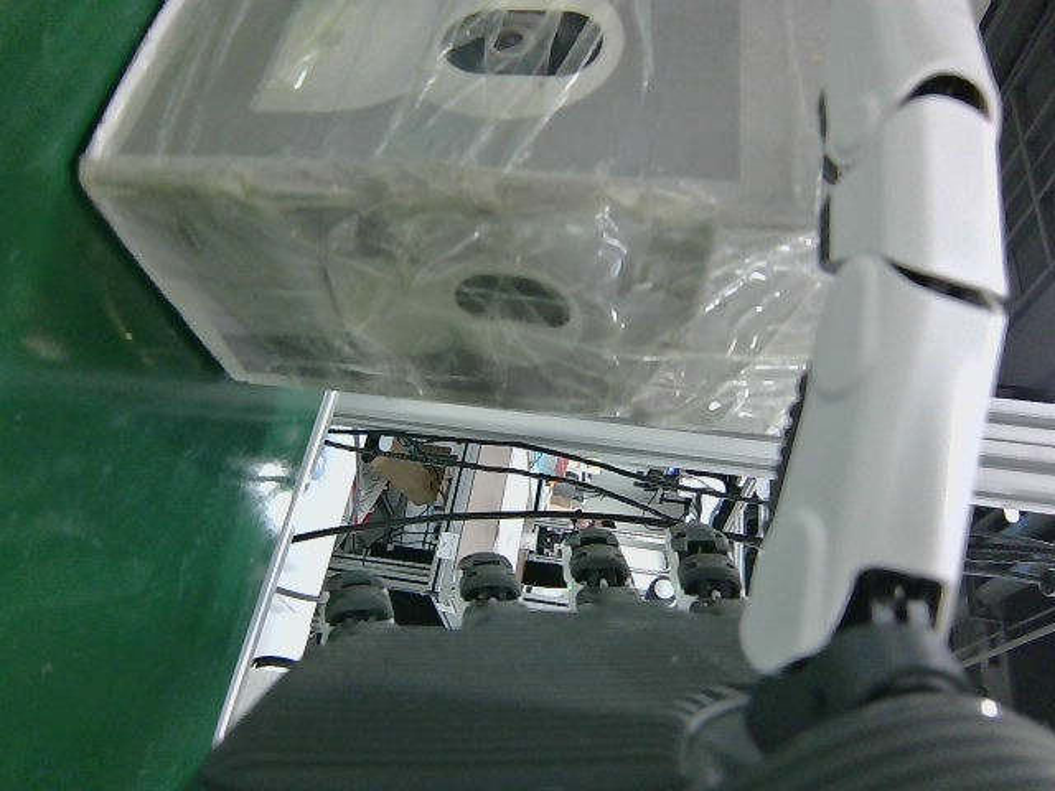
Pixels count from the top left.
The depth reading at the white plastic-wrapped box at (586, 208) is 12 cm.
